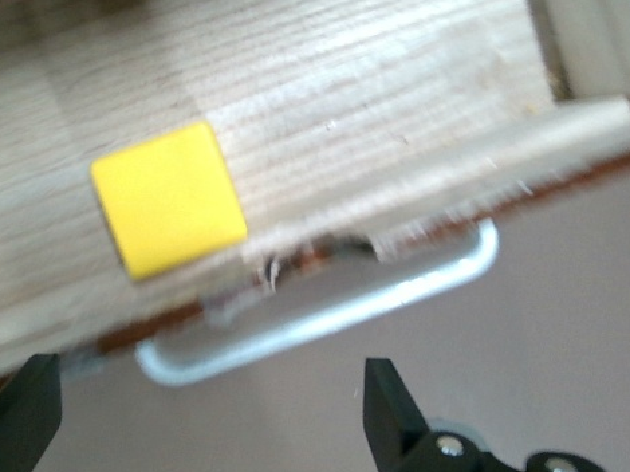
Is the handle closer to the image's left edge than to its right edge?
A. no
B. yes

B

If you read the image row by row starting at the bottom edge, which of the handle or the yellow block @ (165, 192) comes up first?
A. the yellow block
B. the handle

B

